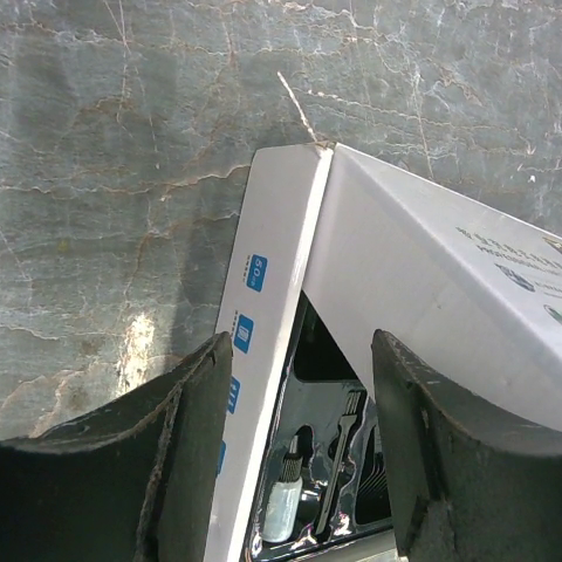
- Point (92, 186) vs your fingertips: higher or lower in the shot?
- In the shot, point (92, 186) appears higher than the fingertips.
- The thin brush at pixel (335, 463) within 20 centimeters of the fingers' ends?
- Yes.
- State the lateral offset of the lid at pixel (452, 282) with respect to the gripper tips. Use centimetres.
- 4 centimeters right.
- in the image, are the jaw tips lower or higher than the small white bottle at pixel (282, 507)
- In the image, the jaw tips appear higher than the small white bottle at pixel (282, 507).
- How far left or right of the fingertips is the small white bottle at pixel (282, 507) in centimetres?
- 1 centimeter left.
